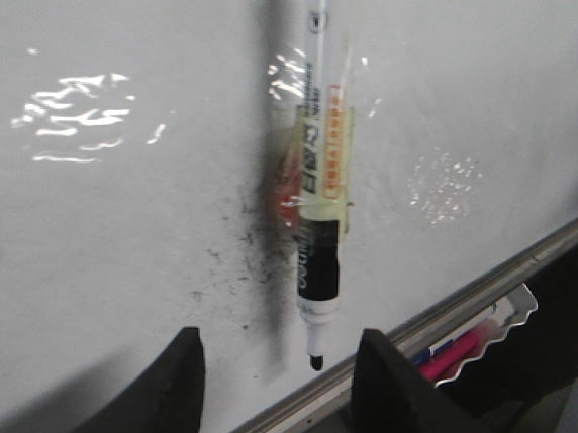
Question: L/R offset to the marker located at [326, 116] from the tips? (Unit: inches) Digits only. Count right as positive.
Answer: 0.6

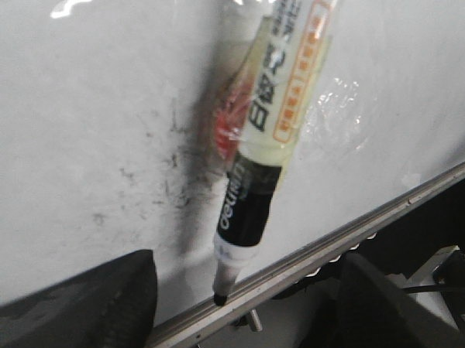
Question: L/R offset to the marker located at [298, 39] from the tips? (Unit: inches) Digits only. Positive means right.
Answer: 0.5

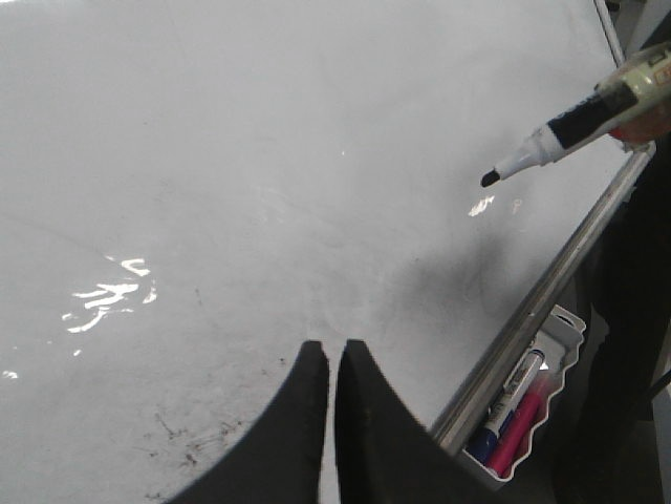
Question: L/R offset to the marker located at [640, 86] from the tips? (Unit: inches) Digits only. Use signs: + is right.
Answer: 4.3

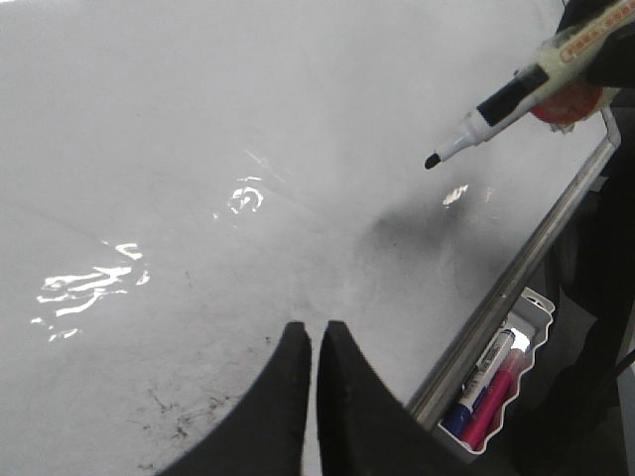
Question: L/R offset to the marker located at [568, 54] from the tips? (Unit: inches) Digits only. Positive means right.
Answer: 3.9

